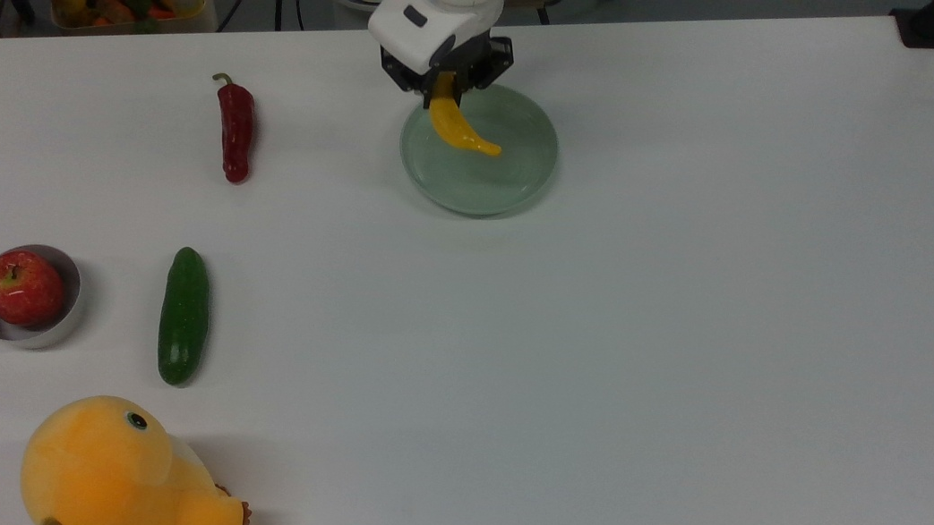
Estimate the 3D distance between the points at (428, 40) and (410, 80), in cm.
16.7
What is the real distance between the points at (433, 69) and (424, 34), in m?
0.126
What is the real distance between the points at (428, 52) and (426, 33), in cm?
1.6
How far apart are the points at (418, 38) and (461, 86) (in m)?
0.179
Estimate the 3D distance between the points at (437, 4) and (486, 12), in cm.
4.4
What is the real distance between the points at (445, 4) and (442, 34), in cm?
2.3
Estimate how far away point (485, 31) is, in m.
0.736
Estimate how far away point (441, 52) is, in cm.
69.2
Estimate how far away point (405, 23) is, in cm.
67.6
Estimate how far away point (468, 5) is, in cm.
66.6
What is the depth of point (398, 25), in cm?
67.6
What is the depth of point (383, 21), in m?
0.678
